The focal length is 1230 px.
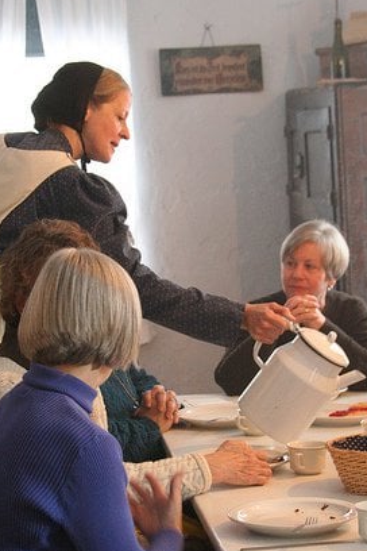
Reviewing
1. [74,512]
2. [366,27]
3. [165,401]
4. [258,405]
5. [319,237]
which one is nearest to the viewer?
[74,512]

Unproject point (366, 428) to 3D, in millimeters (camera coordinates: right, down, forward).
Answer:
(382, 320, 2565)

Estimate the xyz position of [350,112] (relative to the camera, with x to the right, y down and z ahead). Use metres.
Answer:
(0.61, -0.59, 4.45)

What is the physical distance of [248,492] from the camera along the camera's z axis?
2.23 metres

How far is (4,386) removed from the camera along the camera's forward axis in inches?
80.4

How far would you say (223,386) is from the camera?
3454 mm

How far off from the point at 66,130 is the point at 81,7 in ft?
7.47

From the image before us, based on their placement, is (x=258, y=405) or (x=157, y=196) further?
(x=157, y=196)

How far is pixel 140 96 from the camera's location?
519 centimetres

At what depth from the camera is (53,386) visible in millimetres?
1703

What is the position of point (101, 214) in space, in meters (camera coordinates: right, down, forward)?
(-0.18, -0.14, 2.79)

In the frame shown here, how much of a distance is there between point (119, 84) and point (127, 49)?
7.27 ft

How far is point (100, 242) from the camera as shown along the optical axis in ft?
9.26

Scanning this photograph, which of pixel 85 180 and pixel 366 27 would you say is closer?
pixel 85 180

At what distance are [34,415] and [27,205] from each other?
44.5 inches

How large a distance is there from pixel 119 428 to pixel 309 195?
2336mm

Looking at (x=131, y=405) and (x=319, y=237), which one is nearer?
(x=131, y=405)

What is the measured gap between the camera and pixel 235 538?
1923 millimetres

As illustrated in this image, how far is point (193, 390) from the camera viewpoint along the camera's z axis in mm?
5299

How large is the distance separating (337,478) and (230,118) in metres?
3.15

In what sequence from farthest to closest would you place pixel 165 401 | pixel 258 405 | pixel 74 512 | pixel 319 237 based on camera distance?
pixel 319 237, pixel 165 401, pixel 258 405, pixel 74 512

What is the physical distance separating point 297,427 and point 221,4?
3.16 metres

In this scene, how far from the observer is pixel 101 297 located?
1708mm
